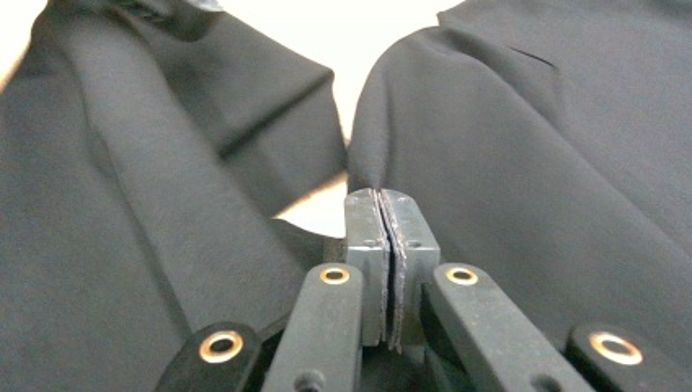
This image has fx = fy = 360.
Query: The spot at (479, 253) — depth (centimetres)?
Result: Around 13.8 centimetres.
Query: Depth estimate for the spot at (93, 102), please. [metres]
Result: About 0.142 metres from the camera.
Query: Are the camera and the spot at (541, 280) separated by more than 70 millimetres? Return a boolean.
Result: true
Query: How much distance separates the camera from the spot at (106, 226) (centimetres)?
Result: Its depth is about 12.9 centimetres.
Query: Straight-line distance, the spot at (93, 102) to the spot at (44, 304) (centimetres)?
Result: Straight line: 8.0 centimetres.
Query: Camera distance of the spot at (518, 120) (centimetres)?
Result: 16.9 centimetres or so.
